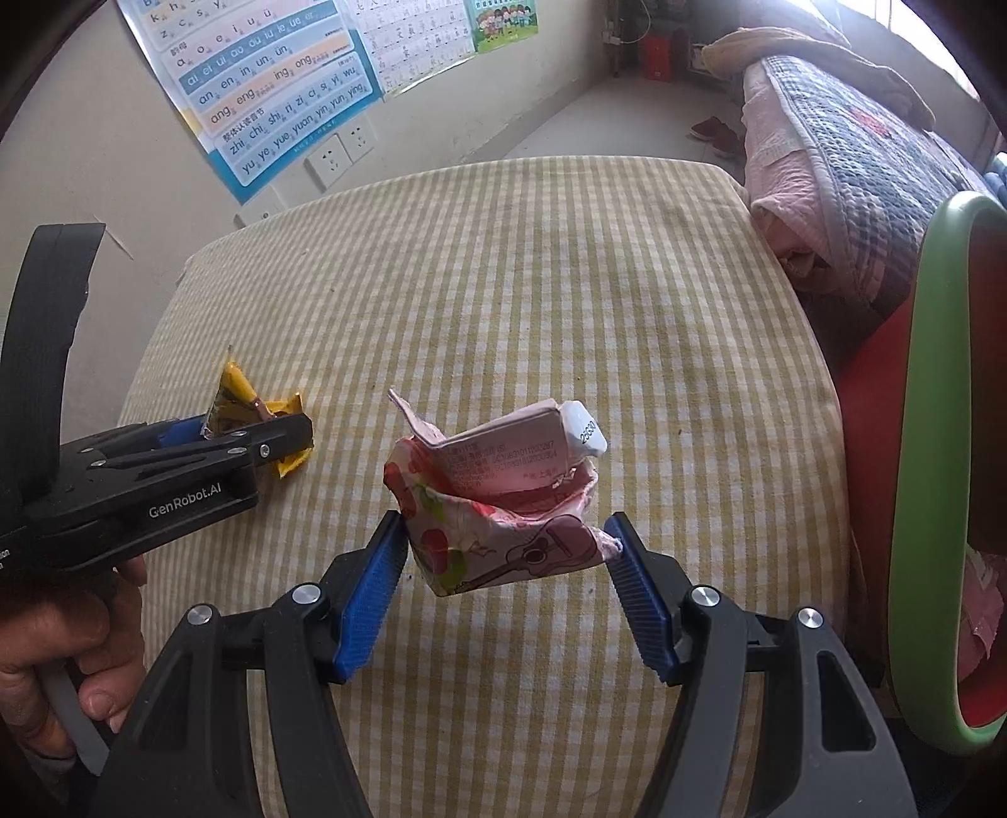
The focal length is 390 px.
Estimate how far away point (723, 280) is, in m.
0.180
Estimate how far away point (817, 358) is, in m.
0.149
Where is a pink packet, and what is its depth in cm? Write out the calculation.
Position in the image: (495, 498)
Opposite edges: (395, 495), (595, 471)
Size in the image = √((595 − 395)² + (495 − 471)²) = 201 px
Real size ≈ 5.7 cm
Depth = focal length × real size ÷ size in the image = 390 × 5.7 ÷ 201 = 11.1 cm
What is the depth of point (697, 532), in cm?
13.5
